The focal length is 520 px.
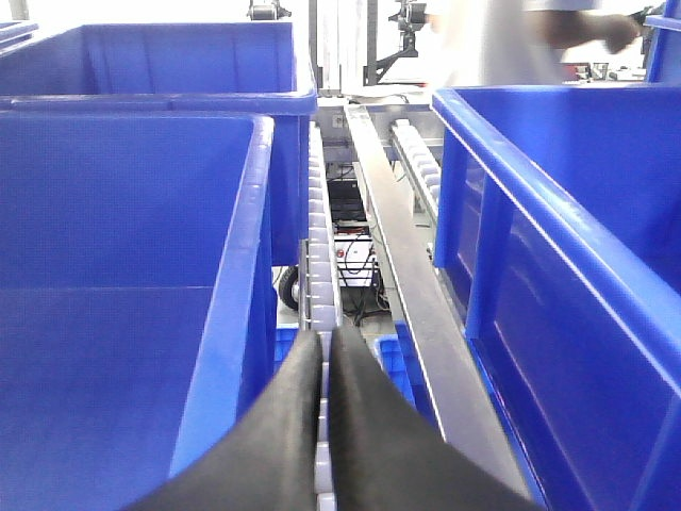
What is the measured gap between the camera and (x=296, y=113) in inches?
16.75

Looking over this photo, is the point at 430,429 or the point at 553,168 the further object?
the point at 553,168

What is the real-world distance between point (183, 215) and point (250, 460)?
383 mm

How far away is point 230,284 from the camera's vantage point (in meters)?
0.21

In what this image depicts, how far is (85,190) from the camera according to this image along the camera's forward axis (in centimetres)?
42.0

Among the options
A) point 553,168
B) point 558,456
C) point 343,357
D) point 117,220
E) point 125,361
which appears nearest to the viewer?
point 343,357

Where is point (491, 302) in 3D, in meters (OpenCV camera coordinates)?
(0.116, 0.050, 0.371)

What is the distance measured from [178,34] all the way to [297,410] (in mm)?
845

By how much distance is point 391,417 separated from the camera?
8.0 centimetres

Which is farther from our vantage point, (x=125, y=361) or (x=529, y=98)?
(x=529, y=98)

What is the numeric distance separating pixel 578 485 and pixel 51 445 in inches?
11.72

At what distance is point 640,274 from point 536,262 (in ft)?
0.34

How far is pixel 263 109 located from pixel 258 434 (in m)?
0.37

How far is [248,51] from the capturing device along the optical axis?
0.84 meters

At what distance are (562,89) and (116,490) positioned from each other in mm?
435

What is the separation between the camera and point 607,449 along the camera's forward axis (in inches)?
9.10

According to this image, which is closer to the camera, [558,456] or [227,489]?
[227,489]

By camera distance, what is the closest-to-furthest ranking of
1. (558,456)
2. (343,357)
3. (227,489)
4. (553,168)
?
(227,489) < (343,357) < (558,456) < (553,168)

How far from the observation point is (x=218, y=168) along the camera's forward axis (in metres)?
0.42

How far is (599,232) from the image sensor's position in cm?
22.6

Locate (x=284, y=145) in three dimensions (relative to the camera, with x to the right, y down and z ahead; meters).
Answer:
(-0.036, -0.075, 0.448)

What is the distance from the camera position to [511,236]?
0.33m

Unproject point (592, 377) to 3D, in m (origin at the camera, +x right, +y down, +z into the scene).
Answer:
(0.123, 0.067, 0.244)
